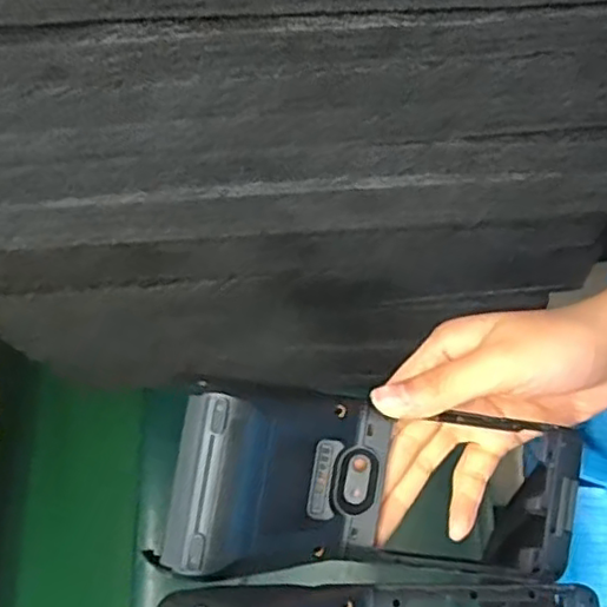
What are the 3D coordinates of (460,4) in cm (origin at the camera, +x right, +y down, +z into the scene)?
(6.2, -11.6, 27.7)

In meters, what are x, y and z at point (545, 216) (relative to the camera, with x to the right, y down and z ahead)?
(0.142, -0.051, 0.409)

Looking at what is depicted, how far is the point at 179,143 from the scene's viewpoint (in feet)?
1.154

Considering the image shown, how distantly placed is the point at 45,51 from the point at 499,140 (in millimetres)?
199

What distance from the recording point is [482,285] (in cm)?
53.6

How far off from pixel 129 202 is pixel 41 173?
4.1cm

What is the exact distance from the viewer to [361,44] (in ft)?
0.961

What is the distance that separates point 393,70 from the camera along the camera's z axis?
12.07 inches

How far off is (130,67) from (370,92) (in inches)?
3.83

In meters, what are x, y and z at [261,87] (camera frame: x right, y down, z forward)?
(-0.015, -0.091, 0.318)

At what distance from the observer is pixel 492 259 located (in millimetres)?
481

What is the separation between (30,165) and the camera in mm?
367

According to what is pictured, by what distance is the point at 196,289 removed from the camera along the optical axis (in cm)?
52.6

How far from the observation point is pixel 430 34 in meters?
0.287

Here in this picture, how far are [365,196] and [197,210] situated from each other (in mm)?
88

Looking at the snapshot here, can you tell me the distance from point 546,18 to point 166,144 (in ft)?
0.583

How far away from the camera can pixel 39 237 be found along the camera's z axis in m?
0.425

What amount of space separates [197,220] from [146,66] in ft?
0.370
